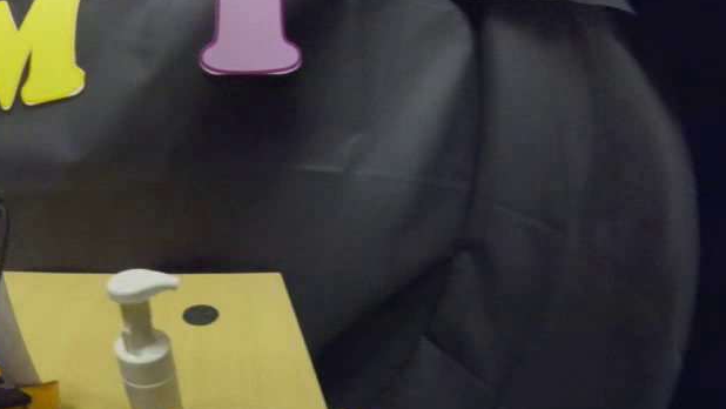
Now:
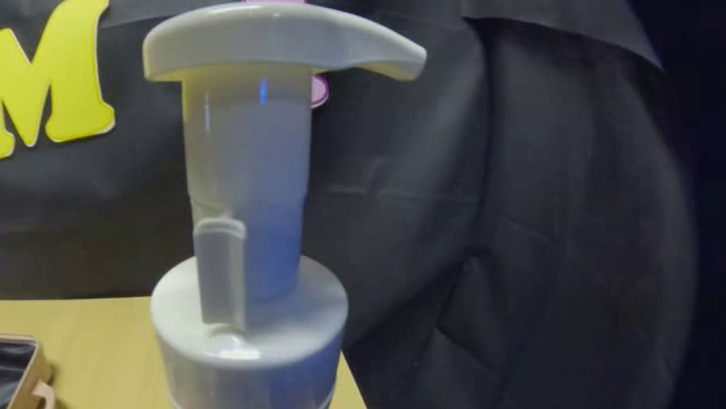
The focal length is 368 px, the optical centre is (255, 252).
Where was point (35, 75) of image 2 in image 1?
[19, 42]
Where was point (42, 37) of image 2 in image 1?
[31, 7]
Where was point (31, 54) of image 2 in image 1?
[19, 23]
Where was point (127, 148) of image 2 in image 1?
[93, 113]
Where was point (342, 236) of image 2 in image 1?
[315, 217]
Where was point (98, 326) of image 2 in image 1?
[43, 296]
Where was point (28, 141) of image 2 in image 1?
[5, 105]
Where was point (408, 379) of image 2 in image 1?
[389, 390]
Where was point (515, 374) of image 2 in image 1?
[509, 384]
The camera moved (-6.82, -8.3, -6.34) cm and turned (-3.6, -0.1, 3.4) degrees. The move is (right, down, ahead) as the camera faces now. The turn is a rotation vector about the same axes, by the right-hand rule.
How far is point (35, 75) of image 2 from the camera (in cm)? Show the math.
Match in image 1: (19, 42)
Lens distortion: too large to triangulate
Depth by eye ≈ 52.0 cm
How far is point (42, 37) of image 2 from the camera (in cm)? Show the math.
Match in image 1: (31, 7)
Lens distortion: too large to triangulate
Depth by eye ≈ 48.5 cm
